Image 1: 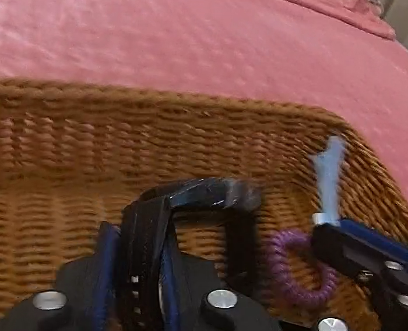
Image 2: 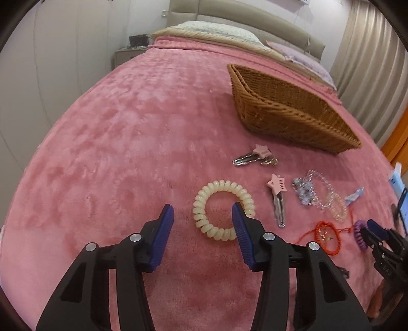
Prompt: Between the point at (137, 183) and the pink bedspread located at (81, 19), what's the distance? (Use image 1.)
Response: 278 millimetres.

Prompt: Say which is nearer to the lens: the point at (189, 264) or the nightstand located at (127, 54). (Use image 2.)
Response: The point at (189, 264).

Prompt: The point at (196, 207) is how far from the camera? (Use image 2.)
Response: 125 millimetres.

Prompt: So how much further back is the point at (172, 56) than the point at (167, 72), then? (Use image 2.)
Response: 158 millimetres.

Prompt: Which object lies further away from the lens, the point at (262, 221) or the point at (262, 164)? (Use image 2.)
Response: The point at (262, 164).

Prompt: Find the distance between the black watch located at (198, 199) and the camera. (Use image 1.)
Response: 116 millimetres.

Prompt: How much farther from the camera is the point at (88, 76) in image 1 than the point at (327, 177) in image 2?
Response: 116 millimetres.

